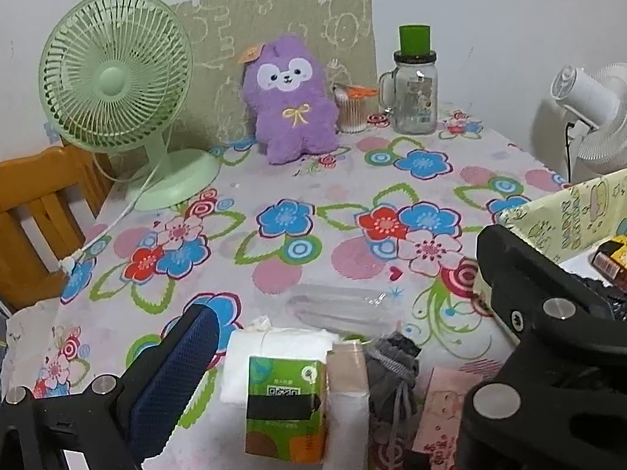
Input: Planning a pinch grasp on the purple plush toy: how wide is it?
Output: roughly 0.120 m
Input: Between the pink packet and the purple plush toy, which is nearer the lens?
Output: the pink packet
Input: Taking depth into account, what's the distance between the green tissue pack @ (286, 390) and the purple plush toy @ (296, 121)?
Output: roughly 0.424 m
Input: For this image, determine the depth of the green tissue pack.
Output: roughly 0.214 m
